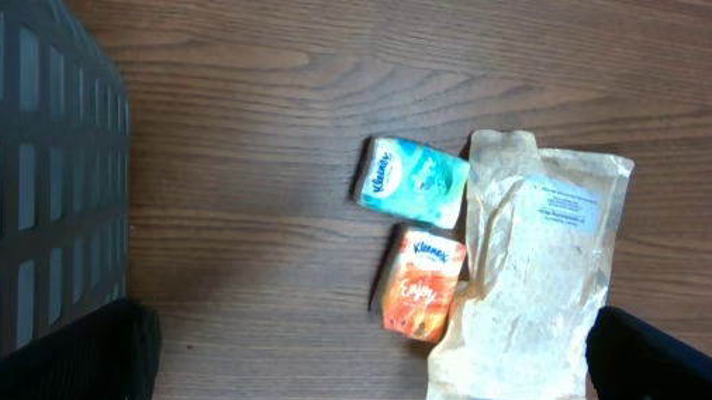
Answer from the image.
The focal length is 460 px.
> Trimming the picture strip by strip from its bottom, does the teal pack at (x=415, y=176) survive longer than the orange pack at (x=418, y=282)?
yes
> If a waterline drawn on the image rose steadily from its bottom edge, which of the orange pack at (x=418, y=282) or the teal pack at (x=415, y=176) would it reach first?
the orange pack
